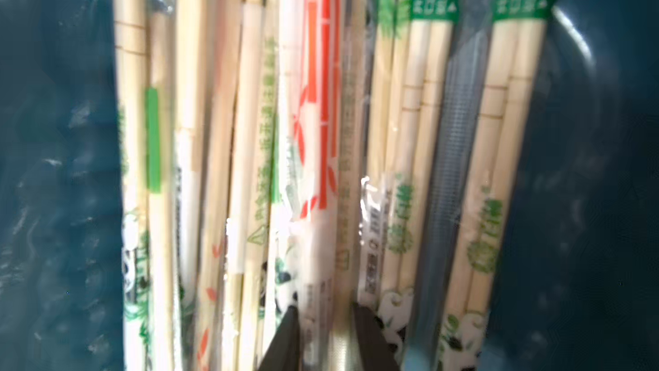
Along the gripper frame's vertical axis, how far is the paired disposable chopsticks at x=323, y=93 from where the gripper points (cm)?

Up by 6.7 cm

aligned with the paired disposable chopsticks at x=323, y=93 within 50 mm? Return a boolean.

False

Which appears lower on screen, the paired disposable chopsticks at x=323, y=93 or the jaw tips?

The jaw tips

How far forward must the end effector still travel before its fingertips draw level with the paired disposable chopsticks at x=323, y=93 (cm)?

0.8 cm

